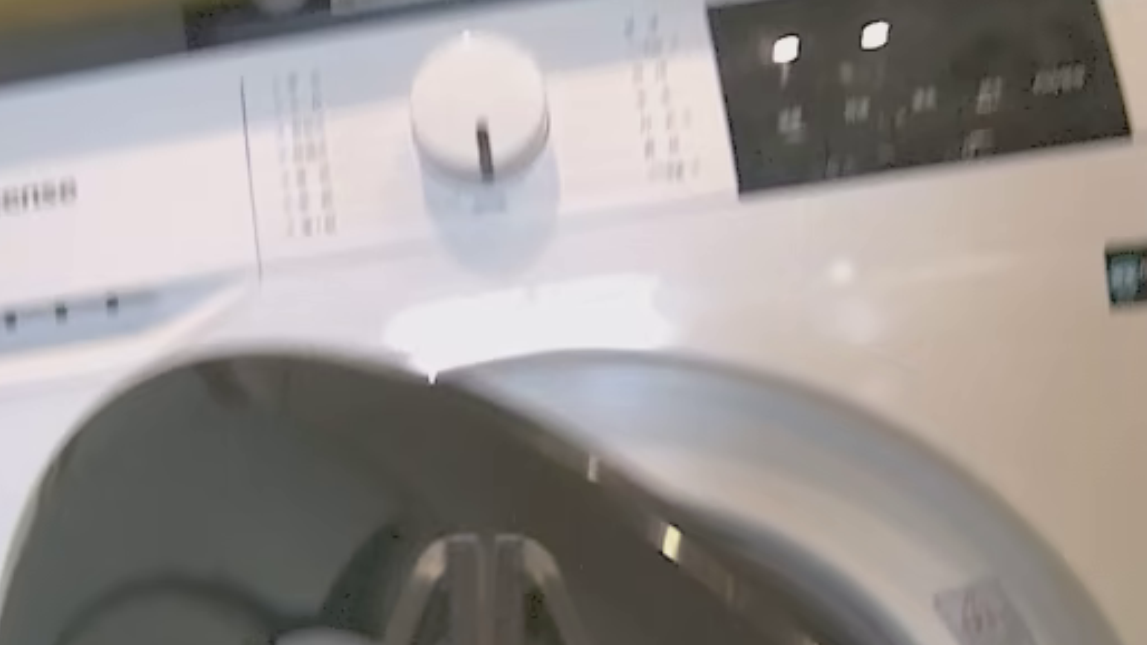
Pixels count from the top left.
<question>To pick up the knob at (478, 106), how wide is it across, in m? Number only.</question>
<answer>0.052</answer>
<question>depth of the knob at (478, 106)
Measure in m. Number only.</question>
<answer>0.407</answer>
